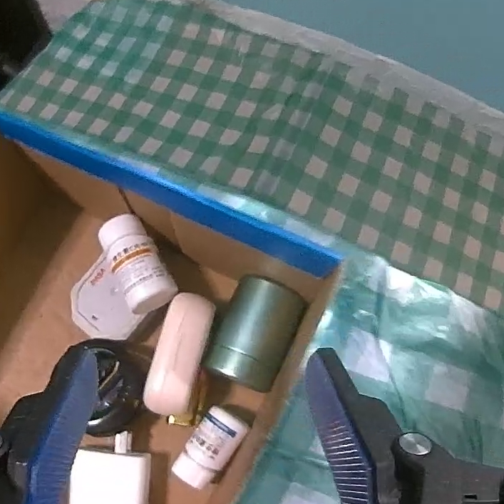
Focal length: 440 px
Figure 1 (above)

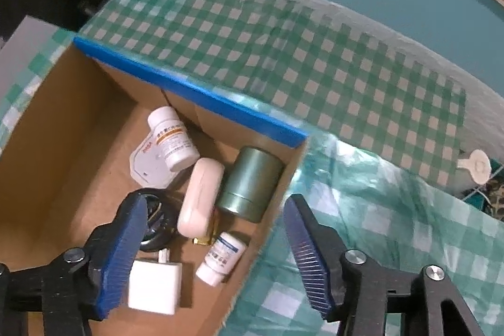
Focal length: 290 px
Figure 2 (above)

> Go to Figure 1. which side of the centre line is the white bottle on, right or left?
left
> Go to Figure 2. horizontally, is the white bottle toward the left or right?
left
